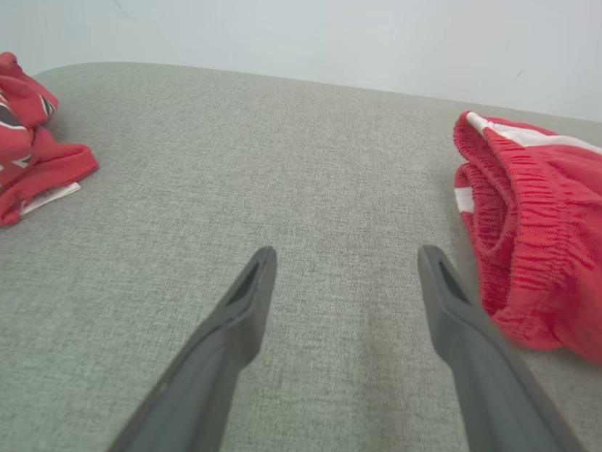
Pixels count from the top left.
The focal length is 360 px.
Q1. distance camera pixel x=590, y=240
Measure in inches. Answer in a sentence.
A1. The distance from the camera to pixel x=590, y=240 is 4.7 in.

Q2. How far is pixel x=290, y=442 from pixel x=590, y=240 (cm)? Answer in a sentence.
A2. From pixel x=290, y=442 to pixel x=590, y=240 it is 13.5 cm.

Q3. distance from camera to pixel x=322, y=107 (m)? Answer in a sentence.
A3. Along the camera's viewing axis, pixel x=322, y=107 is 0.308 m out.

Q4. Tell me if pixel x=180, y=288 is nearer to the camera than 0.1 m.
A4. No

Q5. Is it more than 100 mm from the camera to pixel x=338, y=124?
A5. Yes

